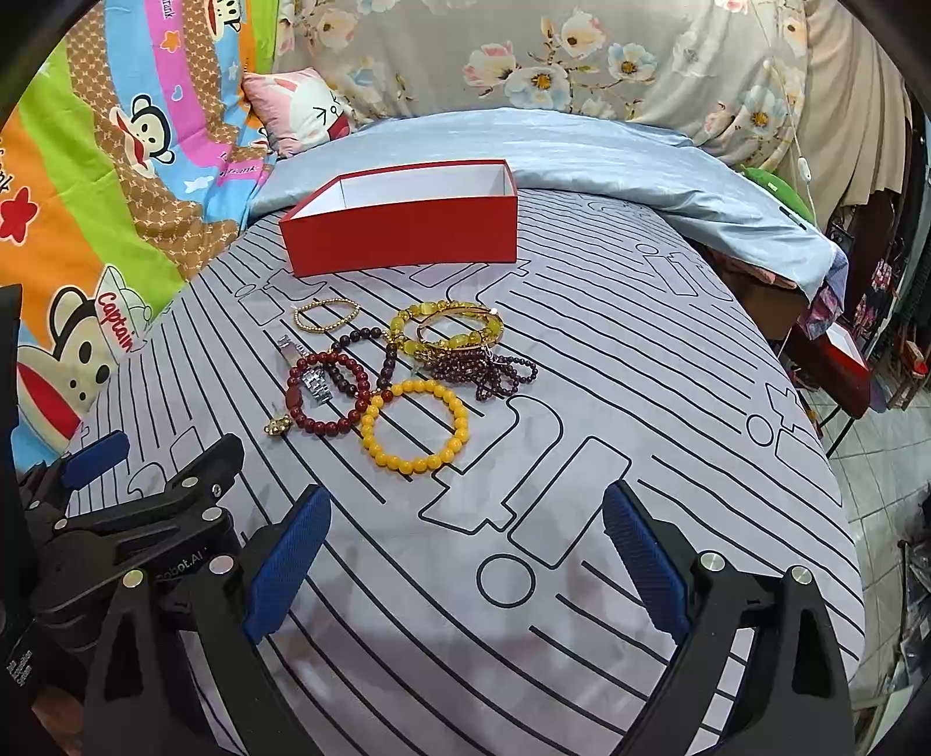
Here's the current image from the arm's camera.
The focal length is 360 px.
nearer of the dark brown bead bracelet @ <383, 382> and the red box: the dark brown bead bracelet
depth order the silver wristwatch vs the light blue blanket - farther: the light blue blanket
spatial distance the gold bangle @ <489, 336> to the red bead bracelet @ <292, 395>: 5 inches
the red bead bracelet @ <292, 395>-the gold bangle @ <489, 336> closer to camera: the red bead bracelet
